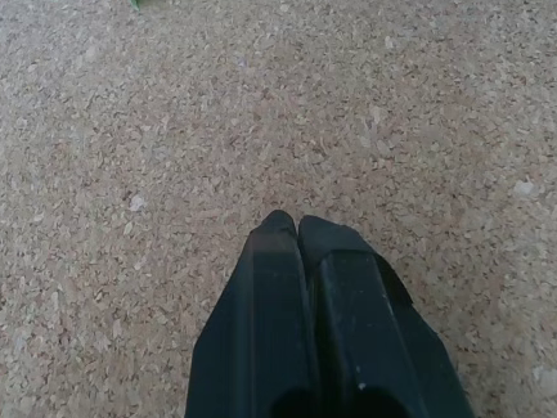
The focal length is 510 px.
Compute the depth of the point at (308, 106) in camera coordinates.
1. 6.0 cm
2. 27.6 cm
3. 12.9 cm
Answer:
3. 12.9 cm
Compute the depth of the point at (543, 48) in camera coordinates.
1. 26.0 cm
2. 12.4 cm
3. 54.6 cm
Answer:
2. 12.4 cm
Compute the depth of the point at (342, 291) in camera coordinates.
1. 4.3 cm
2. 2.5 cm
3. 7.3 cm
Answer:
3. 7.3 cm
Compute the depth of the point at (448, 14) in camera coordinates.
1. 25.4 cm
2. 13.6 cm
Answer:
2. 13.6 cm
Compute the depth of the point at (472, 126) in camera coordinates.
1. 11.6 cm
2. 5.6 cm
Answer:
1. 11.6 cm
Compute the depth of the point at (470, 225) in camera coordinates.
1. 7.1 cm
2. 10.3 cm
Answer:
2. 10.3 cm
